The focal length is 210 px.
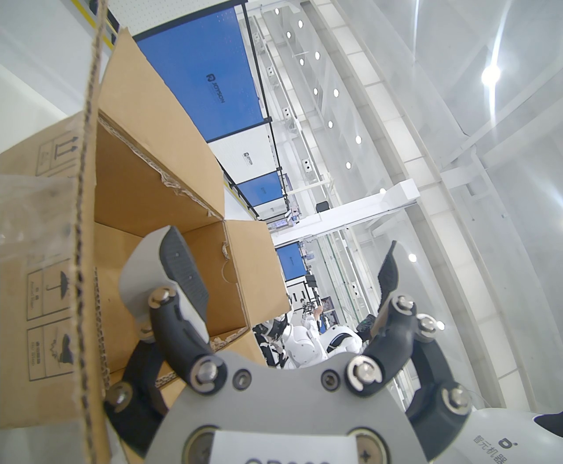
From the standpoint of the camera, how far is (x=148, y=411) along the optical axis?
6.5 centimetres

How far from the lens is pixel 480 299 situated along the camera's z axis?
4162 mm

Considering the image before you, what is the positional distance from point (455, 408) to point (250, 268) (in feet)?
1.391

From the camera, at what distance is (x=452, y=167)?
14.387ft

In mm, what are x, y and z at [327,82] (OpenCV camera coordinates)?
(1297, -4813, 6596)

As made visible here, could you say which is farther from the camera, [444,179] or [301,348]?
[444,179]

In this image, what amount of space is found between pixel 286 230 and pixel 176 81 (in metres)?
4.375

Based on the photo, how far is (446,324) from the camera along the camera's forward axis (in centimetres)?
485.4

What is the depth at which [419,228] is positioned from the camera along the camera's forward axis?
5.021 m

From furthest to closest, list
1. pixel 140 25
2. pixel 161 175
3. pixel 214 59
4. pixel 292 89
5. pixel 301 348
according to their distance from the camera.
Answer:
pixel 292 89, pixel 214 59, pixel 140 25, pixel 301 348, pixel 161 175

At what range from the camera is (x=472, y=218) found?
14.061 ft

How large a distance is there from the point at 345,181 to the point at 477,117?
153.24 inches

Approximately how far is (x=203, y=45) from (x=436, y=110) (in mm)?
4683

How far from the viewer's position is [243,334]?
358 millimetres

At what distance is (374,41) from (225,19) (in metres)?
5.331

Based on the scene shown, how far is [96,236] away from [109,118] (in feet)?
0.675

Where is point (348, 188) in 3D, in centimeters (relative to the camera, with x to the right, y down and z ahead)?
(210.3, -147.4, 714.3)

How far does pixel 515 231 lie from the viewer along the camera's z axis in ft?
12.018

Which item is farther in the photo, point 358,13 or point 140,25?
point 358,13

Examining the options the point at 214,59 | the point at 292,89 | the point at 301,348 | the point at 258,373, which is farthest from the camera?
the point at 292,89

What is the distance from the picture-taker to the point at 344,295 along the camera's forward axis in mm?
7119

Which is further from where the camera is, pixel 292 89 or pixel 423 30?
pixel 292 89

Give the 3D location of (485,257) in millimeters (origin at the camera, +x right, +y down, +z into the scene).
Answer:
(4146, 541, 4172)
